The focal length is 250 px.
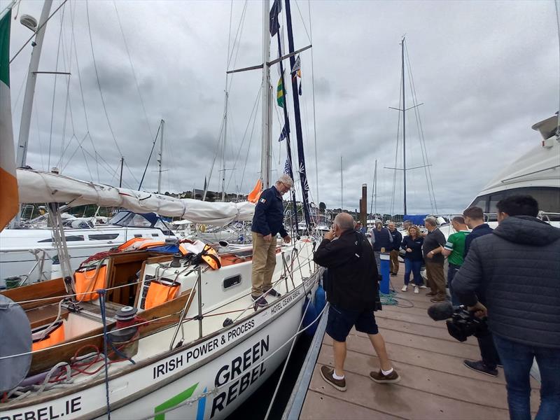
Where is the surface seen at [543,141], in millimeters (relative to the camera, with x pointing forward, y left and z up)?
(5363, -5634, 1459)

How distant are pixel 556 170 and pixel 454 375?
16.6 ft

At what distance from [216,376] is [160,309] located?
88 centimetres

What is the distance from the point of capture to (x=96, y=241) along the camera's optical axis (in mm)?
8312

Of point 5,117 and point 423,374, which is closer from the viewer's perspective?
point 5,117

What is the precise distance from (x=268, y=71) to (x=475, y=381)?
6538mm

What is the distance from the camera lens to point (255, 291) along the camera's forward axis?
341cm

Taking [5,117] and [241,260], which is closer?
[5,117]

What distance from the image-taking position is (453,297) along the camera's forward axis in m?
3.15

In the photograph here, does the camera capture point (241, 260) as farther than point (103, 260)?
Yes

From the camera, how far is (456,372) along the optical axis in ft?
8.48

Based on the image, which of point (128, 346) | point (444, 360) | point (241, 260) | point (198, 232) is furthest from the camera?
point (198, 232)

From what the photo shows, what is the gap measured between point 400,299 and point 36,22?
1090cm

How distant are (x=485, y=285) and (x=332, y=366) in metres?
1.71

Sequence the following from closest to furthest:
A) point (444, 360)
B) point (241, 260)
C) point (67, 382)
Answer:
1. point (67, 382)
2. point (444, 360)
3. point (241, 260)

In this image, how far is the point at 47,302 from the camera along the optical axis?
3064 mm

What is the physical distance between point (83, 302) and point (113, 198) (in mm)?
1340

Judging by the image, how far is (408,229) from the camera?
5.51 metres

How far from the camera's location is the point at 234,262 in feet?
13.1

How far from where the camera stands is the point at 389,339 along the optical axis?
10.7ft

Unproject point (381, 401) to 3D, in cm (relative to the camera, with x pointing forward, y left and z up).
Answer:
(221, -90, -169)

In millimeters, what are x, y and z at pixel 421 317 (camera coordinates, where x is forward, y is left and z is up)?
(3973, -2245, -1702)

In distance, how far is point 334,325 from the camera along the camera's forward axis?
238cm
